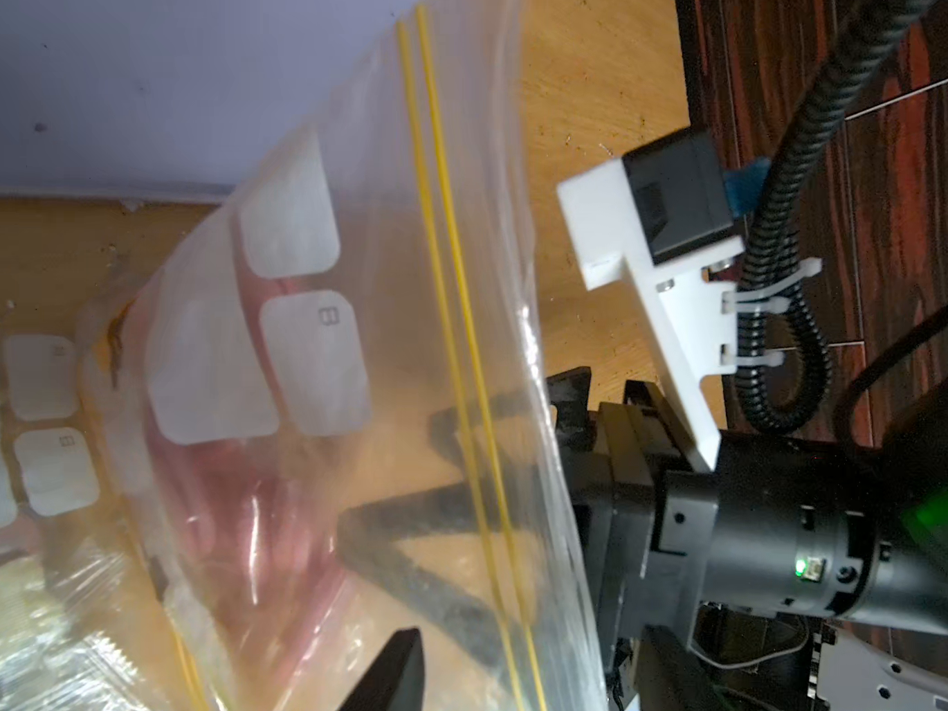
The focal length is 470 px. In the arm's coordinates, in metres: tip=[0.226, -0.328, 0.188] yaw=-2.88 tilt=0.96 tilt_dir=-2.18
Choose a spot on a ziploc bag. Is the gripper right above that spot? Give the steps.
Ziploc bag: pixel (15, 687)
Where the gripper would land: (239, 529)
Gap right in the picture ≈ -0.069 m
Gap up in the picture ≈ -0.032 m
Picture right, in the arm's axes = (cos(yaw), sin(yaw)) = (cos(-2.88), sin(-2.88)) = (-0.966, -0.259)
Picture up, in the arm's axes = (-sin(yaw), cos(yaw)) = (0.259, -0.966)
Move = gap right × picture right + gap up × picture up = -0.069 × (-0.966, -0.259) + (-0.032) × (0.259, -0.966) = (0.058, 0.049) m
Goal = tip + move = (0.226, -0.328) + (0.058, 0.049) = (0.284, -0.279) m
Distance to move = √(0.058² + 0.049²) = 0.076 m
Lined up (within 0.02 m)? 0.076 ≥ 0.02, so no
